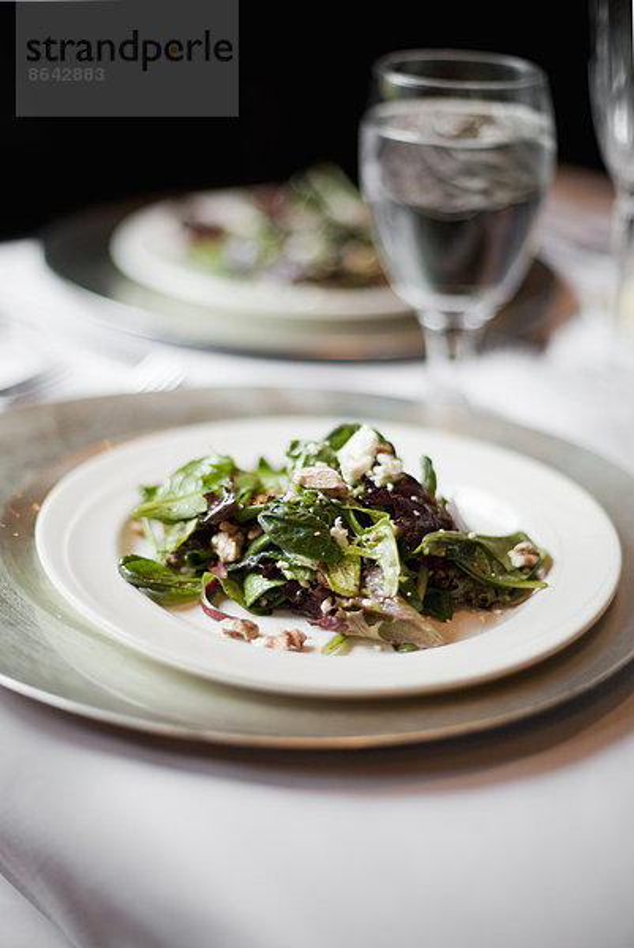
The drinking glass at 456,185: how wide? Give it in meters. 0.092
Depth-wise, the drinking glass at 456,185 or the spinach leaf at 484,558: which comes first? spinach leaf
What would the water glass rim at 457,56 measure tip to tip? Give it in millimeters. 86
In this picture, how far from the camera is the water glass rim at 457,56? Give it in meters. 0.845
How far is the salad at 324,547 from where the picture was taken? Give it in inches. 23.4
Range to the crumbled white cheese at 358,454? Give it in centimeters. 63.3
